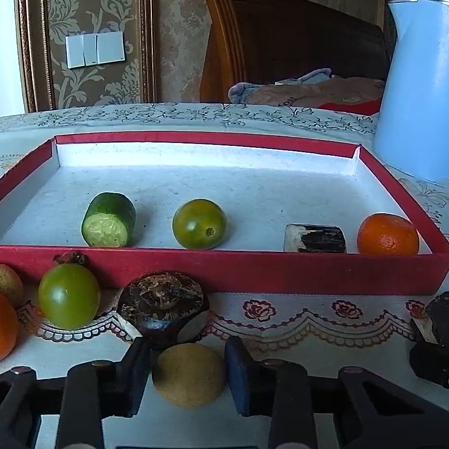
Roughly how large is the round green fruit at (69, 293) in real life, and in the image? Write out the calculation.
True span: about 3.4 cm
Opposite edges: (69, 263), (69, 329)
Span in pixels = 329 - 263 = 66 px
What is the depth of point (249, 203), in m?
0.291
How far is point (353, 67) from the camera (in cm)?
169.2
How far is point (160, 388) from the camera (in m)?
0.137
